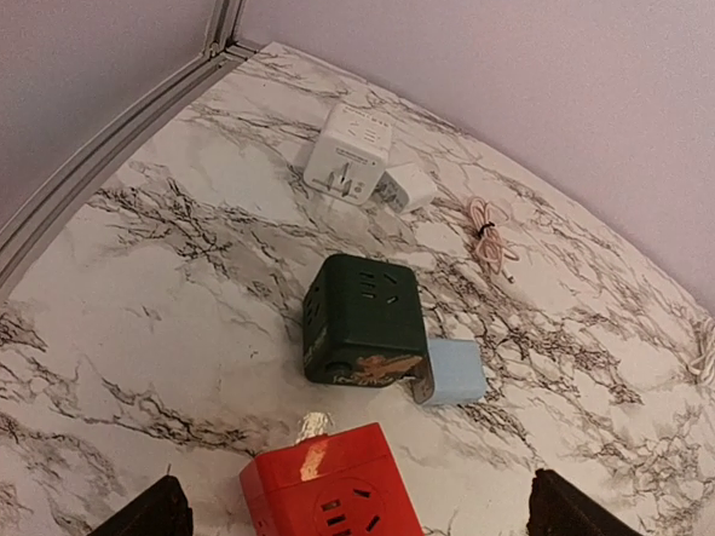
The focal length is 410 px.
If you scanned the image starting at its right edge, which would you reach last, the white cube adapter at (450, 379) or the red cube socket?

the red cube socket

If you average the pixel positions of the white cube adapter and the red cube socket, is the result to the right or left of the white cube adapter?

left

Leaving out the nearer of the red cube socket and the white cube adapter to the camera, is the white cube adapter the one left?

yes

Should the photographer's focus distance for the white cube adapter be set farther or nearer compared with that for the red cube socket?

farther

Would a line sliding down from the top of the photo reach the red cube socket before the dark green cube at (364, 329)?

no

